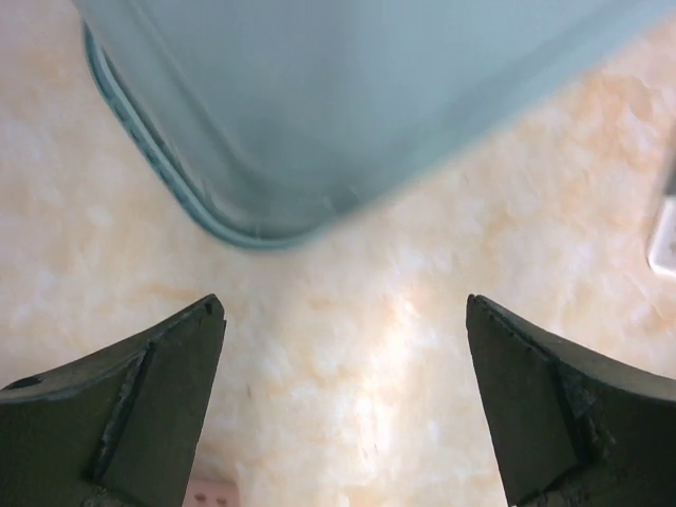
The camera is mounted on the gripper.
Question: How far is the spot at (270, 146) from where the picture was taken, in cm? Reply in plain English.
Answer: It's about 28.0 centimetres away.

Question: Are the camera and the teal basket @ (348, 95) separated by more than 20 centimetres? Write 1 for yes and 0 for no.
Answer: 1

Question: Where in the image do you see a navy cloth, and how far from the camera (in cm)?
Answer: I can't see the navy cloth here.

